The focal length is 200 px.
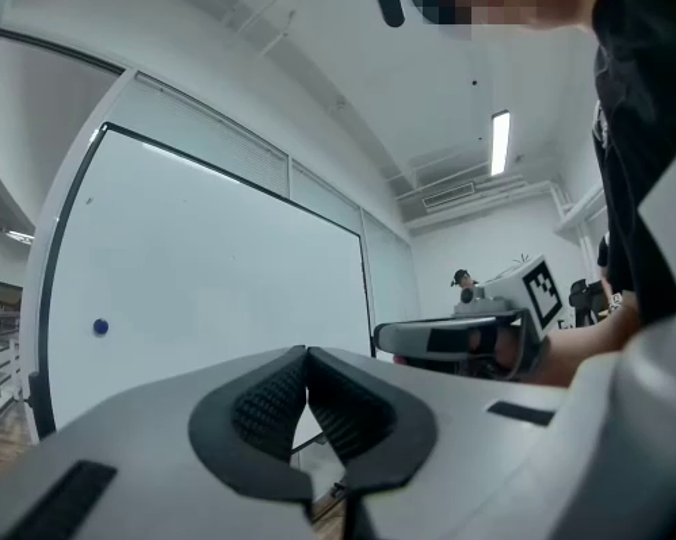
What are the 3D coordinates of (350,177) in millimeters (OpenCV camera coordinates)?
(162, -1070, 2246)

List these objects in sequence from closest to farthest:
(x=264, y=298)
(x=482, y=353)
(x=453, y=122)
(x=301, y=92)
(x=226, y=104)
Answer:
(x=482, y=353) → (x=264, y=298) → (x=226, y=104) → (x=301, y=92) → (x=453, y=122)

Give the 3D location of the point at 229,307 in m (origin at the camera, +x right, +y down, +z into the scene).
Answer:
(-0.290, 0.109, 0.505)

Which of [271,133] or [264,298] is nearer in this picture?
[264,298]

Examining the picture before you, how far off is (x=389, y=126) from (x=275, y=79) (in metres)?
1.594

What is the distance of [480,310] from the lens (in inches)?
7.97

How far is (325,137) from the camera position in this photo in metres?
1.969

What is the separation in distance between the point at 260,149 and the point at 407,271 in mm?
3078

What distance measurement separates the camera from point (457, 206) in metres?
3.475

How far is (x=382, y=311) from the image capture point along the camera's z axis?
2.425 meters

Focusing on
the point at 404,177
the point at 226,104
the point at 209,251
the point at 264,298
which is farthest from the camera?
the point at 404,177

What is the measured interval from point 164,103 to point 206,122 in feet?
0.843

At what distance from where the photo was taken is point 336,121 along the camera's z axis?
7.269 feet

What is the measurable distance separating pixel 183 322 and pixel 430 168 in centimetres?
390.9

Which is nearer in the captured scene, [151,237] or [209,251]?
[151,237]

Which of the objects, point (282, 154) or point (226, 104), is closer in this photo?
point (226, 104)

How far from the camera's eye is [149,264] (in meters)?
0.344

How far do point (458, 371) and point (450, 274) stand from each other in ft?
13.612

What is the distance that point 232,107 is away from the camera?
0.954 metres

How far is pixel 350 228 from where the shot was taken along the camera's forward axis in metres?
2.033

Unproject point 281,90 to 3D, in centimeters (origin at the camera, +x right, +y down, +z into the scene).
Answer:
(-47.9, -167.2, 142.2)

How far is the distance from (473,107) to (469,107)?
0.068 meters

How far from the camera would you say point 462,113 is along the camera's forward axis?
2112 mm
